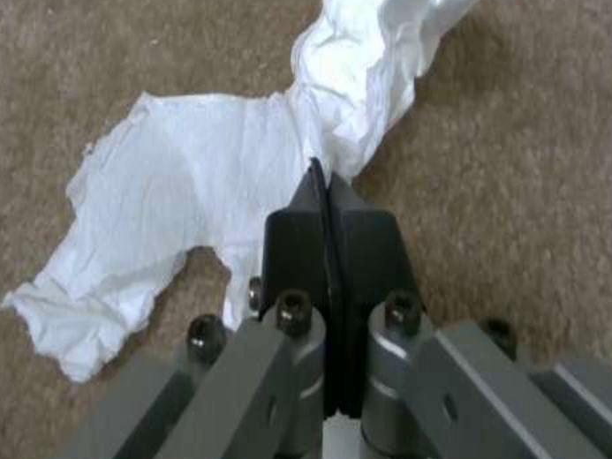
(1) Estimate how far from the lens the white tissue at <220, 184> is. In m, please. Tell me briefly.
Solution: Maybe 0.145 m.
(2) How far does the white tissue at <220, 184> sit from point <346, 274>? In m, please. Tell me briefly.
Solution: Somewhere around 0.061 m.
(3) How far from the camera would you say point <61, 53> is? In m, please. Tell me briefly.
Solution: Close to 0.169 m.
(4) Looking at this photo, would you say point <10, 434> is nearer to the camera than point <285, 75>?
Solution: Yes
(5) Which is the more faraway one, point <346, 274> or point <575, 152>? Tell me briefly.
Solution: Point <575, 152> is further away.
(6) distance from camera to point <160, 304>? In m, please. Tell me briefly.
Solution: Around 0.143 m.
